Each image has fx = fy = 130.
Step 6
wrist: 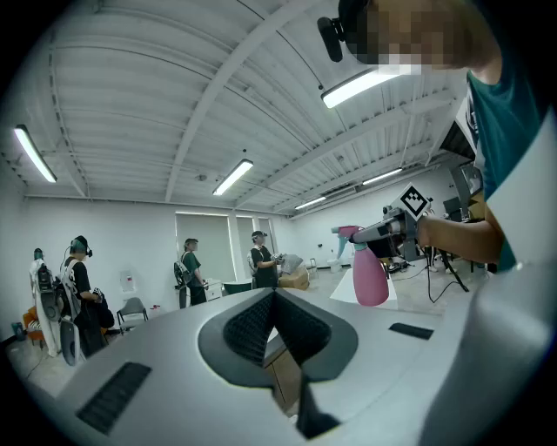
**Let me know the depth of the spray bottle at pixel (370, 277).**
It's 0.8 feet away.

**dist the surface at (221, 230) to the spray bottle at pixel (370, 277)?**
Close to 13.4 feet.

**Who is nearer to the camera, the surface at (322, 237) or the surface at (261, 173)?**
The closer one is the surface at (261, 173).

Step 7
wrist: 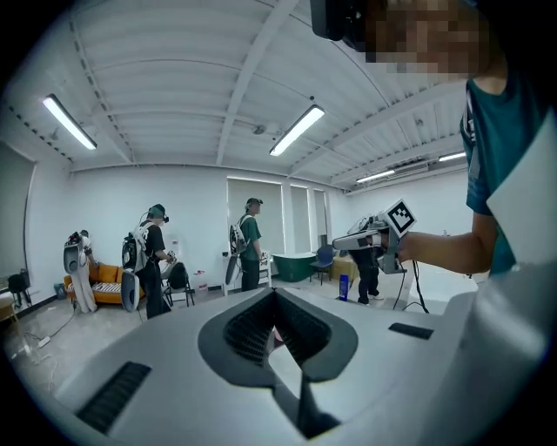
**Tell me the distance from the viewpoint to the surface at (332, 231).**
The surface at (332, 231) sits about 14.9 feet away.

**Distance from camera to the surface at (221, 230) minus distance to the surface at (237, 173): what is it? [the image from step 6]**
The surface at (221, 230) is 5.9 feet farther back.

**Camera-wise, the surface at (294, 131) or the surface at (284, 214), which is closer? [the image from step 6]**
That would be the surface at (294, 131).

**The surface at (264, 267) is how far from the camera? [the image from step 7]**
The surface at (264, 267) sits about 9.0 feet away.

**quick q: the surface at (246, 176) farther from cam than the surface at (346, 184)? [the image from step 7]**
no

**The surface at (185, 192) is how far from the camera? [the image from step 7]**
Close to 8.0 feet.

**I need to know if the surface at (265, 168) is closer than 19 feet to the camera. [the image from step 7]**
yes

